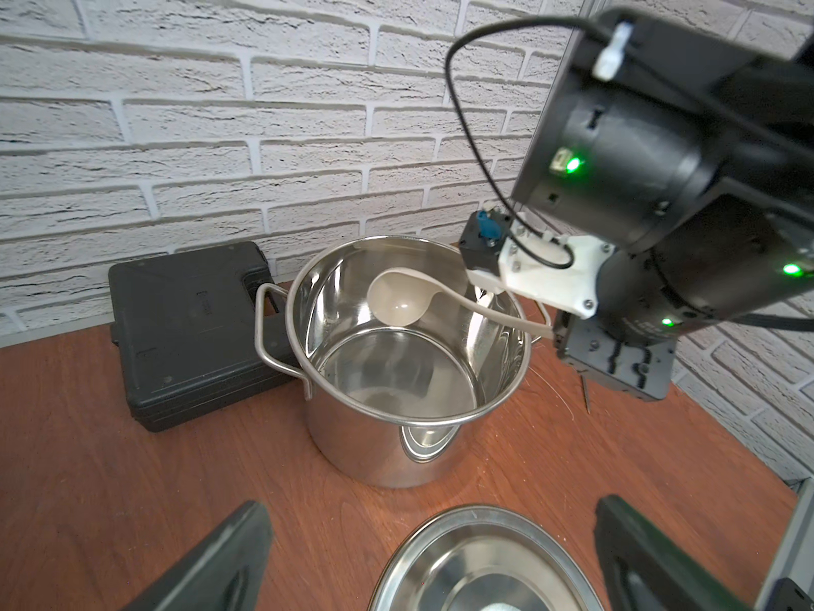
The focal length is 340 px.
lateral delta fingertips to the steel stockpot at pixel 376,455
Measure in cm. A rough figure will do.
left by 6
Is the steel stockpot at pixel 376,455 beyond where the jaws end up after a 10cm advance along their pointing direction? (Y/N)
Y.
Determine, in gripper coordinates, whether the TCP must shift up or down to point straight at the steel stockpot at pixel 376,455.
down
